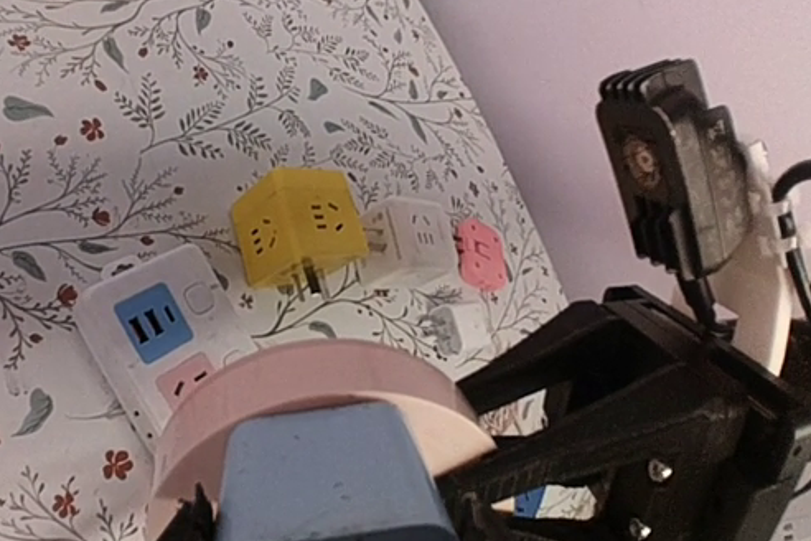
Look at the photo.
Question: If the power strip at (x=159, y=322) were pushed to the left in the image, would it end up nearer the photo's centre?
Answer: No.

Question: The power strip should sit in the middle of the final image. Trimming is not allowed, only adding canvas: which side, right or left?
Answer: Left.

